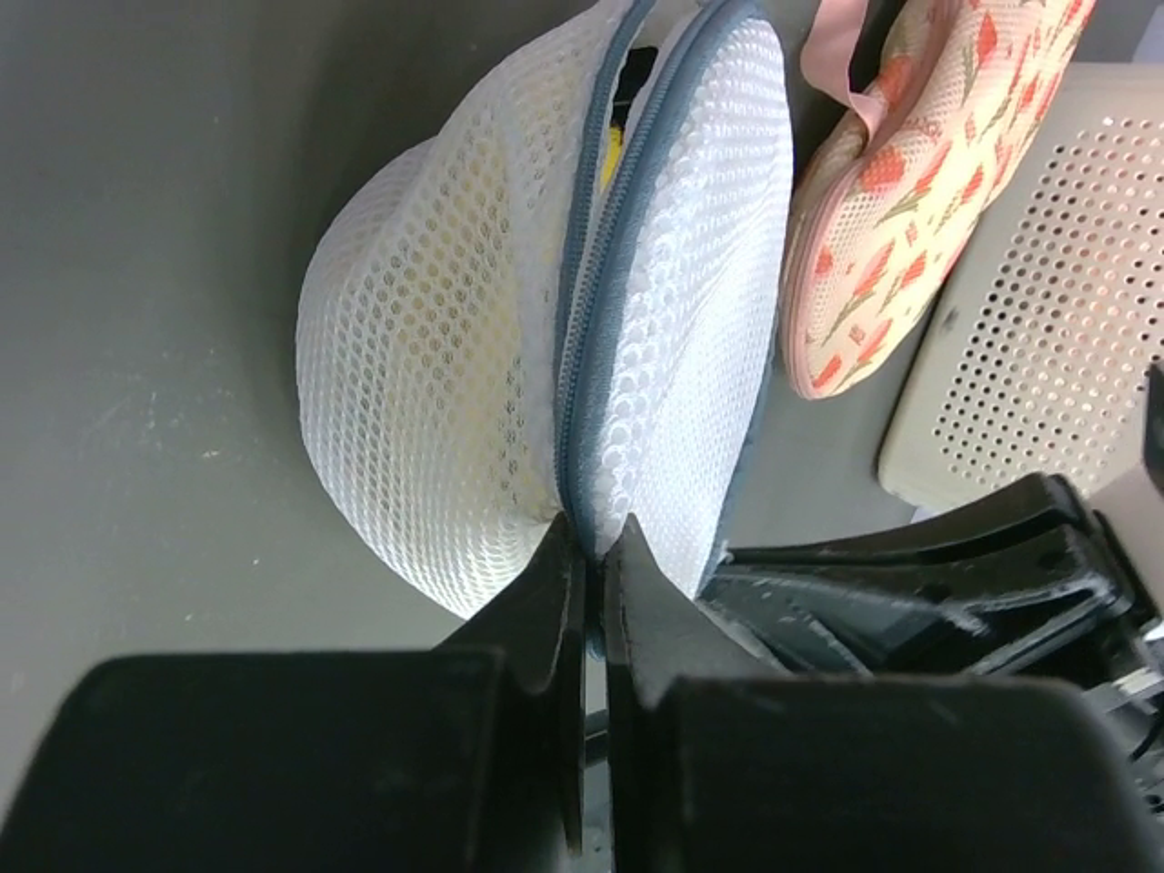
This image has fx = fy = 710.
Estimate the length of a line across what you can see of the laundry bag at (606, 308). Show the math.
Real span ≈ 13.2 cm
Opposite edges: (301, 308), (775, 308)
Apparent span = 775 - 301 = 474 px
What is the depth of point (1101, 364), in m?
0.455
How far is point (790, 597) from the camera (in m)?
0.238
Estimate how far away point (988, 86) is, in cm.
30.7
